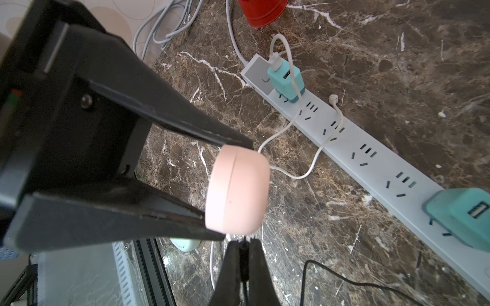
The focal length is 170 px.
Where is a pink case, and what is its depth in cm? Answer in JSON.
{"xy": [239, 182], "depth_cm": 7.1}
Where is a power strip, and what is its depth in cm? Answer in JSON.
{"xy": [402, 188], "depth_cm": 17.4}
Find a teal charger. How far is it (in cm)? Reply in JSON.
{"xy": [279, 77], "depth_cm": 21.5}
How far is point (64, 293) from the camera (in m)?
0.455
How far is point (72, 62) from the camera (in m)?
0.066
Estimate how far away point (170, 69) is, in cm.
46.3
